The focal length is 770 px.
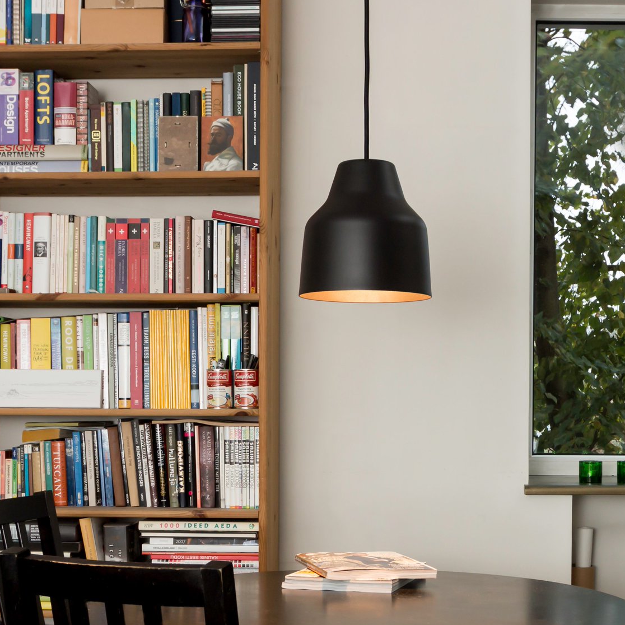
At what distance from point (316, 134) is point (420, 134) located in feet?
1.13

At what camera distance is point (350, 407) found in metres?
2.54

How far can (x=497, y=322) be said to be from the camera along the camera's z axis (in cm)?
253

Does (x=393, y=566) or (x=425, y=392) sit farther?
(x=425, y=392)

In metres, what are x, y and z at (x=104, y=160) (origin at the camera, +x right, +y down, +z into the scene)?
(-0.64, -0.47, 2.40)

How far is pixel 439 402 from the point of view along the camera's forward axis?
2522 millimetres

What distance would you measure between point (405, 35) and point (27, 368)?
5.35ft

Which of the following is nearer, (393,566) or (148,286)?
(393,566)

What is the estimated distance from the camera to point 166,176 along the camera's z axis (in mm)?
2317

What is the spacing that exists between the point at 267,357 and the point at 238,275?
0.90 feet

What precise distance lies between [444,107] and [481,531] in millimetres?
1392

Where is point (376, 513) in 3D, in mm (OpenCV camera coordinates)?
(208, 653, 2511)

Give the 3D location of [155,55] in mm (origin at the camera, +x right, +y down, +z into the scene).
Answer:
(-476, -781, 2363)

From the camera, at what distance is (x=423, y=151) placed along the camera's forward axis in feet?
8.40

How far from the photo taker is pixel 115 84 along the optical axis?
8.60 feet

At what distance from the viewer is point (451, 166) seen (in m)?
2.55

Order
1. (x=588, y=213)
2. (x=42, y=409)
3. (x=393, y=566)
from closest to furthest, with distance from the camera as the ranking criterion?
(x=393, y=566), (x=42, y=409), (x=588, y=213)

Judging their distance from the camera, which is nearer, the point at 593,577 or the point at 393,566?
the point at 393,566

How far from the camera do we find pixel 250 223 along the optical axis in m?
2.36

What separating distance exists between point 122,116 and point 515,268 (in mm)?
1344

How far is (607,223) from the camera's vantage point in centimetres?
278

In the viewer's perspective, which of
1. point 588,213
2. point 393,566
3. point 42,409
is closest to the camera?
point 393,566

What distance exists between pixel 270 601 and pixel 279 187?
1.34 metres
